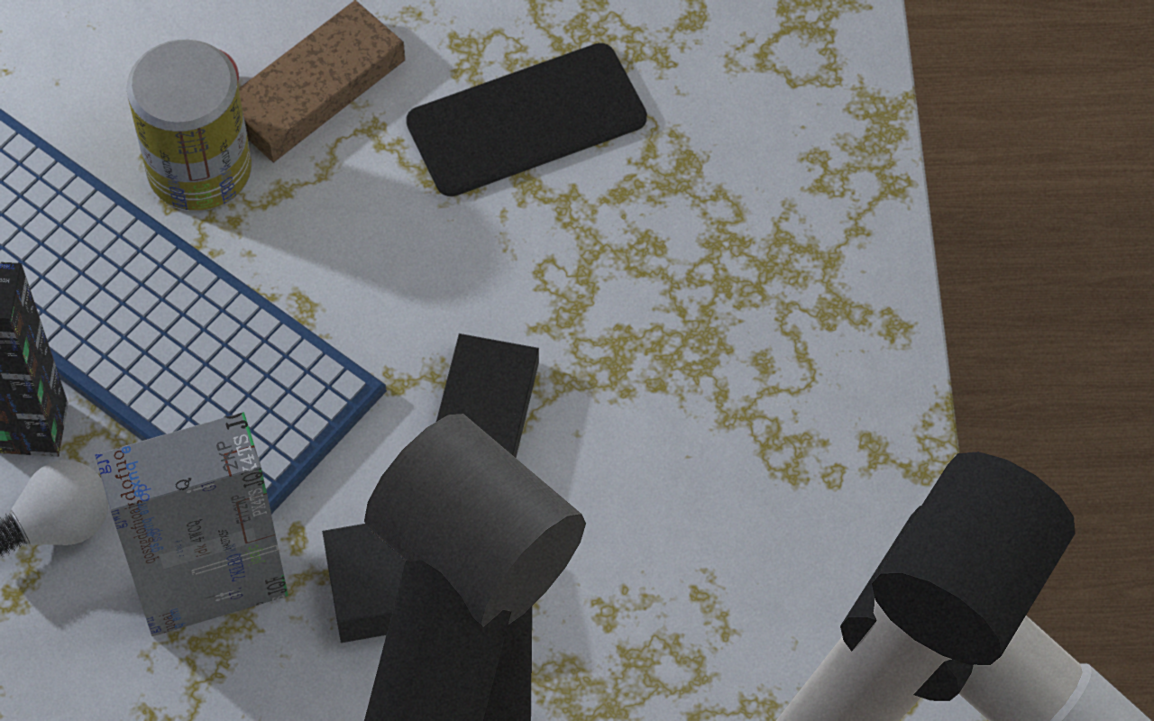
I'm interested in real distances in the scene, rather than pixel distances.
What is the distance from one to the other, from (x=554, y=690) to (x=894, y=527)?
25.2 cm

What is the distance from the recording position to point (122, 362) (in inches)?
72.47

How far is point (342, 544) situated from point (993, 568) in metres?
0.711

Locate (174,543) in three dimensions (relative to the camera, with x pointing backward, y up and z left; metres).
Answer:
(-1.660, -0.111, 0.244)

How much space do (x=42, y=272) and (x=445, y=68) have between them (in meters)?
0.327

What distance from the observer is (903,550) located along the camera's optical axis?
1.139 metres

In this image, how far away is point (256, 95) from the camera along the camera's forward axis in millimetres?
1936

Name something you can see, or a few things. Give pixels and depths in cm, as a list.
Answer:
- box [317, 79]: 194.3 cm

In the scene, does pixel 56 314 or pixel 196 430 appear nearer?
pixel 196 430

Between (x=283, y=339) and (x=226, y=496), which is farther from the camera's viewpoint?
(x=283, y=339)

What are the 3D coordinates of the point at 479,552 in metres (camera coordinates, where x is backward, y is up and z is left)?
(-1.136, -0.079, 0.041)

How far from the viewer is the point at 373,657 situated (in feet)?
5.767

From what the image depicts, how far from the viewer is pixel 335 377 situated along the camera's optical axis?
72.37 inches

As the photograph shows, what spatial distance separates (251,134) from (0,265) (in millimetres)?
298

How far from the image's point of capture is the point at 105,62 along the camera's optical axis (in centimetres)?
197.8

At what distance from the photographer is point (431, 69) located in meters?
1.978

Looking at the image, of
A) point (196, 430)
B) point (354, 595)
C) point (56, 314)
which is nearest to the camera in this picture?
point (196, 430)

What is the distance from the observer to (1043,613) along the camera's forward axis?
245.7 centimetres
